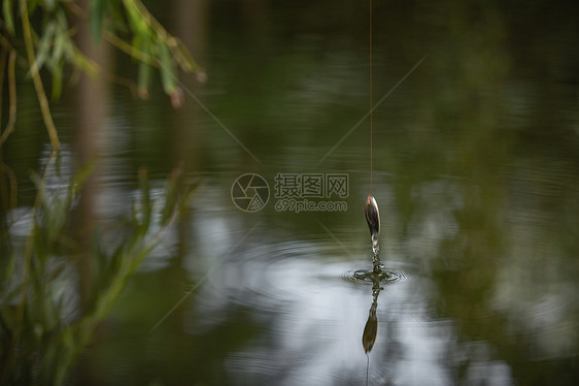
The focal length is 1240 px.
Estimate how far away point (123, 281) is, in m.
0.94
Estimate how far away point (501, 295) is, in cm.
91.3
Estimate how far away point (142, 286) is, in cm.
93.5
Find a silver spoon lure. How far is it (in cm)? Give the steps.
Position in the image: (373, 229)
Endpoints: (370, 195), (377, 271)
Size in the image = √((377 - 370)² + (271 - 195)²) = 76 px
Real size ≈ 6.2 cm
Distance = focal length · real size / size in the image = 1240 · 6.2 / 76 = 101.2 cm
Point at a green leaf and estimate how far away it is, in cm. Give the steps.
Position in the image: (167, 69)
Endpoints: (163, 42), (171, 93)
Size in the image = √((171 - 163)² + (93 - 42)²) = 52 px
Real size ≈ 5.1 cm
Distance = focal length · real size / size in the image = 1240 · 5.1 / 52 = 121.6 cm
